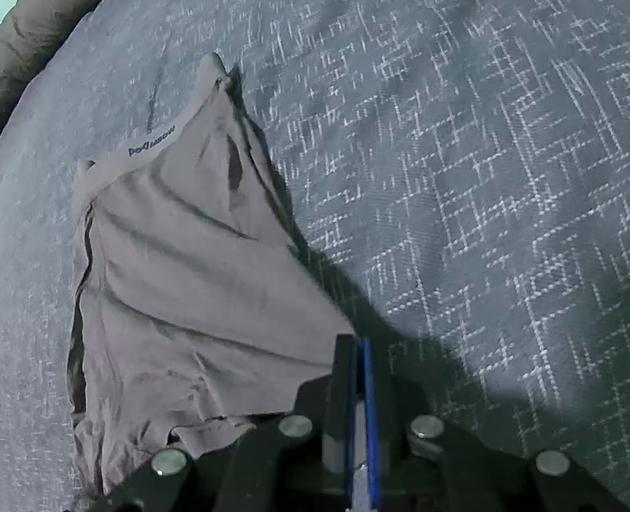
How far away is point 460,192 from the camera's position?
0.148 m

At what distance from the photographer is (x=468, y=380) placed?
0.418ft

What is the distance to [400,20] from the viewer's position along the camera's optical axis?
19.0 cm

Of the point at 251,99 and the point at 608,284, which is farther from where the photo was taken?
the point at 251,99

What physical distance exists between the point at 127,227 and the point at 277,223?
124 millimetres

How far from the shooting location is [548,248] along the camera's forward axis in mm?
124

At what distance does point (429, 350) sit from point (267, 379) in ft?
0.221

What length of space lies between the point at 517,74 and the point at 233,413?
0.619 feet

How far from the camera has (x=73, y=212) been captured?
31.5 cm

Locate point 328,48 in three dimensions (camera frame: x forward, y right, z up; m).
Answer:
(0.212, 0.005, 0.118)

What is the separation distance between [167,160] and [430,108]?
0.557 feet

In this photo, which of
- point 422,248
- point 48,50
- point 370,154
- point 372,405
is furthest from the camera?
point 48,50

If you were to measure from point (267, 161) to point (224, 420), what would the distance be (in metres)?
0.127

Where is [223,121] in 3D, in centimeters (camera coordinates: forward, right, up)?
(22.9, -5.5, 7.8)

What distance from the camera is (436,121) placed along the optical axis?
0.531 feet

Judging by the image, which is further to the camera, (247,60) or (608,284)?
(247,60)

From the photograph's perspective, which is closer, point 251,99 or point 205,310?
point 205,310

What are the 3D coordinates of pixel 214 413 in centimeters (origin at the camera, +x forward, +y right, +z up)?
(17.2, -4.7, -7.1)

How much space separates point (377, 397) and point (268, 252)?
101mm

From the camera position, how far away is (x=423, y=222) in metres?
0.153

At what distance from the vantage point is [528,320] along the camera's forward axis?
122mm

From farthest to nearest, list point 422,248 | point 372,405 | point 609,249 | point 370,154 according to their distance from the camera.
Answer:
point 370,154 → point 422,248 → point 609,249 → point 372,405

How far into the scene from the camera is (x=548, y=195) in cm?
12.9
